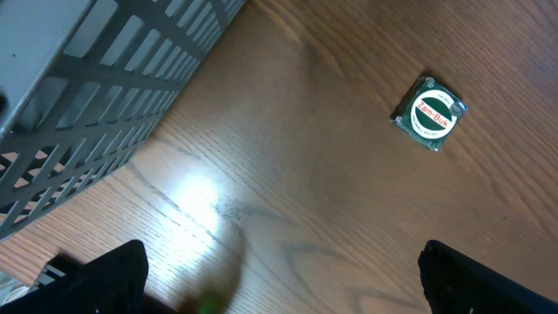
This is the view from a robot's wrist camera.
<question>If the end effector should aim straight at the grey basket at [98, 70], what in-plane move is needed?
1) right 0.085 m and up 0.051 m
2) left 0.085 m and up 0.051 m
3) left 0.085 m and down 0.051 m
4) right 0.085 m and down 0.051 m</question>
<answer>2)</answer>
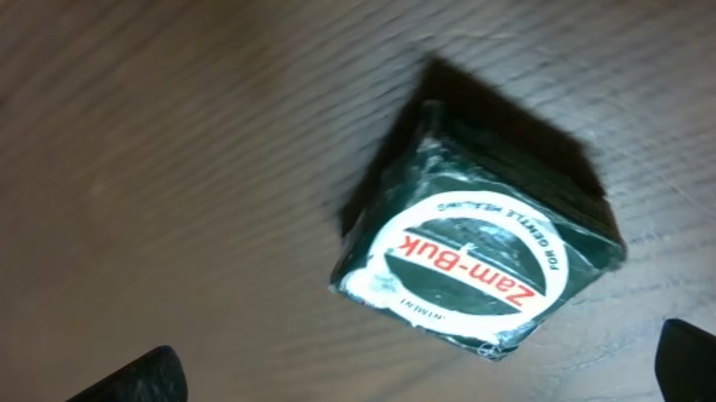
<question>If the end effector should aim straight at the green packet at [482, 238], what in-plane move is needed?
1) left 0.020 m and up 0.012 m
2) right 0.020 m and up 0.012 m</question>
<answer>2)</answer>
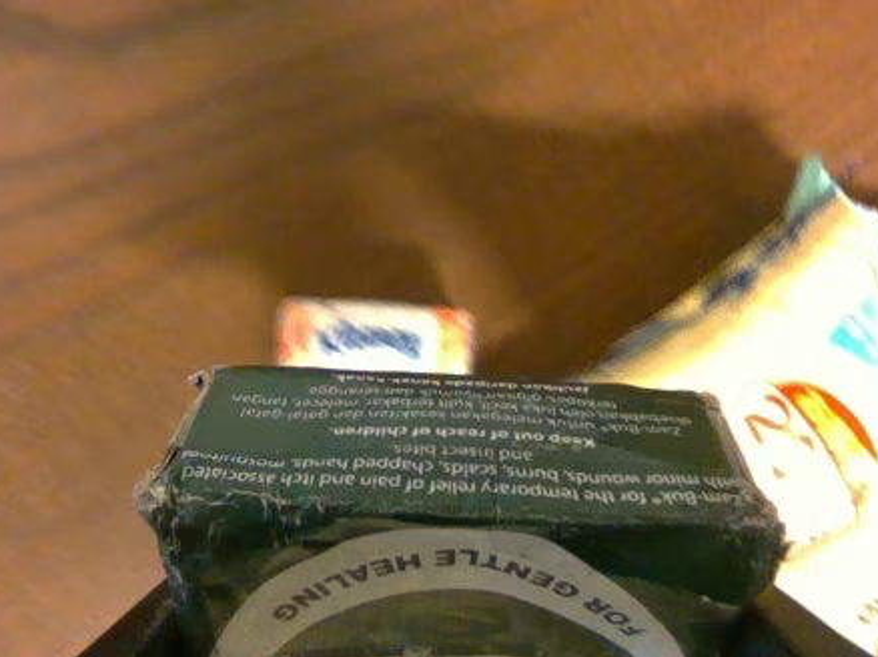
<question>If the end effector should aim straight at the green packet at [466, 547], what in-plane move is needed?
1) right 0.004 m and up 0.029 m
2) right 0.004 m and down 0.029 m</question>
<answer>1)</answer>
